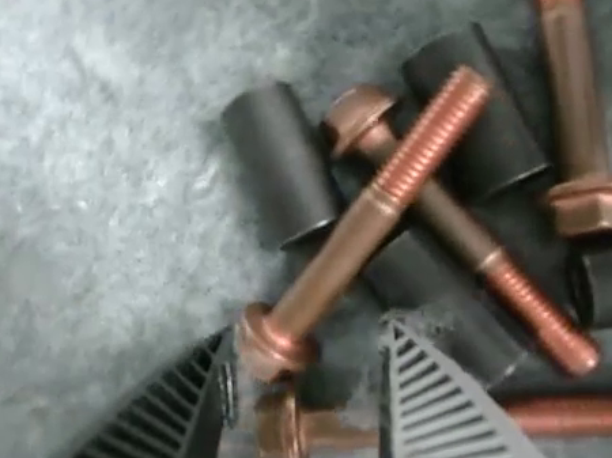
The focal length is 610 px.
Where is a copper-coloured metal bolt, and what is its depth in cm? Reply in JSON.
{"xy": [274, 344], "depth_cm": 12.7}
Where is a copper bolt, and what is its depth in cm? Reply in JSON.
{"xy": [291, 430], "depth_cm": 12.5}
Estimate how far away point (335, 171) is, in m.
0.137
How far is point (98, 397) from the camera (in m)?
0.149
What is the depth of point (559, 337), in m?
0.121
